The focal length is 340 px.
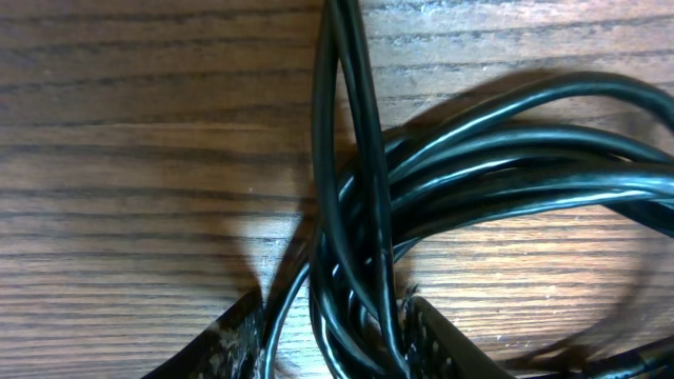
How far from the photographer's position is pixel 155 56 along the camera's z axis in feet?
0.20

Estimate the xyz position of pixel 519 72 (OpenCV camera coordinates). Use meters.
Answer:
(0.038, -0.025, 0.072)

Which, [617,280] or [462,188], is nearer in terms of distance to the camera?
[462,188]

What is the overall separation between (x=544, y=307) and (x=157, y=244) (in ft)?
0.39

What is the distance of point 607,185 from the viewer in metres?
0.07

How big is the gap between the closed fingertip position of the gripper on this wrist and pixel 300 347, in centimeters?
2.2

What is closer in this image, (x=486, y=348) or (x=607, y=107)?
(x=607, y=107)

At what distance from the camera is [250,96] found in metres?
0.07

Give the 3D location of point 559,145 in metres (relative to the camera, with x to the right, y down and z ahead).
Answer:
(0.050, -0.010, 0.077)

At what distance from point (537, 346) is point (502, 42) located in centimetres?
10.9

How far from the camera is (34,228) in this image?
7.7 cm

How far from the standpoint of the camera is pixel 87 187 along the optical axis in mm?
74

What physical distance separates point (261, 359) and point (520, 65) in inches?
3.85

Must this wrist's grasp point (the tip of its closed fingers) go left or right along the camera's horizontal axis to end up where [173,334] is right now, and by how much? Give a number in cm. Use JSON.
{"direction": "left", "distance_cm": 4.7}

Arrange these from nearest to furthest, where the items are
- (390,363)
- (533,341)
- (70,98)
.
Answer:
(70,98) → (390,363) → (533,341)

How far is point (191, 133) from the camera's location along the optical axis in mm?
70

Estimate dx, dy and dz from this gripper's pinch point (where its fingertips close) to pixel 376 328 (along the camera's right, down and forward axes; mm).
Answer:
(12, 7, 5)

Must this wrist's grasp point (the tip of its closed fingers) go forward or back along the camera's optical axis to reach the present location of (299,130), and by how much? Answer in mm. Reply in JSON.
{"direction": "back", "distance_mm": 23}

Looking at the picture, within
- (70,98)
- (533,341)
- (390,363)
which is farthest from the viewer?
(533,341)

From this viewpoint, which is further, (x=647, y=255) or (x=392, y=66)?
(x=647, y=255)

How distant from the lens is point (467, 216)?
8.0 centimetres

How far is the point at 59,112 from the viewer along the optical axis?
6.5 cm

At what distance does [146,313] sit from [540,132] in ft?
0.36

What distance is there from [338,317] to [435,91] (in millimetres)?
61

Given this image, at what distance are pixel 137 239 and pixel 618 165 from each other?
0.368ft

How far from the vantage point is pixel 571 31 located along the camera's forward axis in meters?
0.07

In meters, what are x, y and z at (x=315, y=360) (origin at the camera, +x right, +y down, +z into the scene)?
(-0.008, 0.056, 0.111)
